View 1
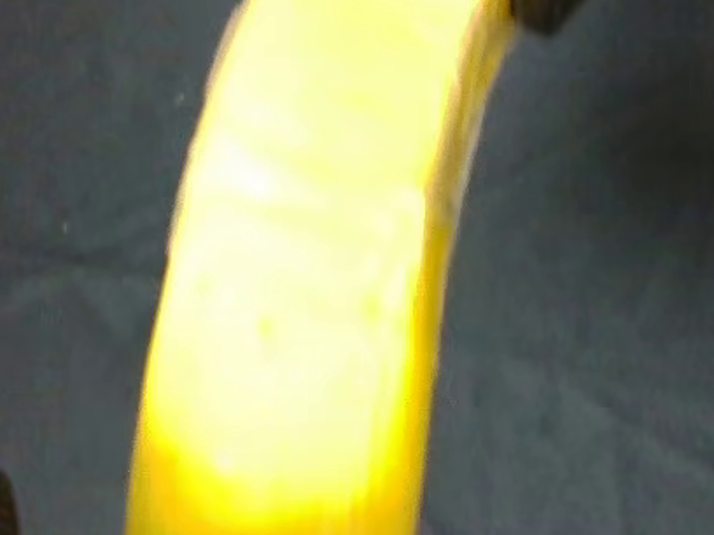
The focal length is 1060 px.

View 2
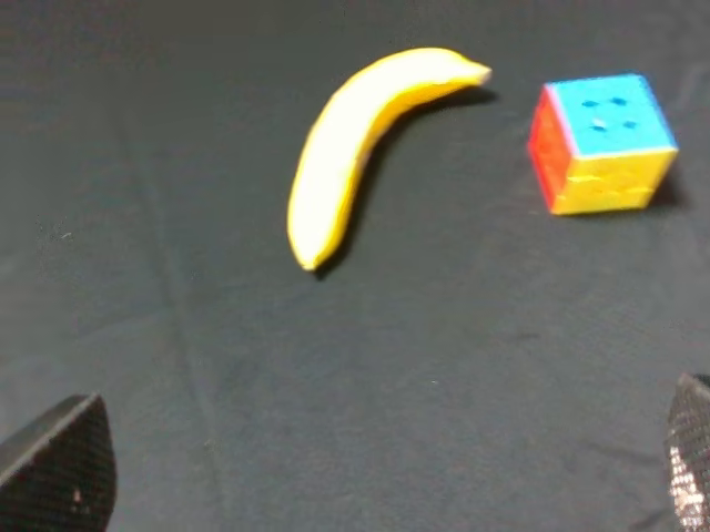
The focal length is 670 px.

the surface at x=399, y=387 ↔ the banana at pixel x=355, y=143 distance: 14.8 cm
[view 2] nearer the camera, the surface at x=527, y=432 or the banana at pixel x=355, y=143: The surface at x=527, y=432
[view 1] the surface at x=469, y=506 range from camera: 34.4 cm
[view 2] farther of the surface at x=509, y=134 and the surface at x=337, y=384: The surface at x=509, y=134
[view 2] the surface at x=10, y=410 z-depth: 34.9 cm
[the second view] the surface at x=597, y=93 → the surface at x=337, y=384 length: 22.1 cm
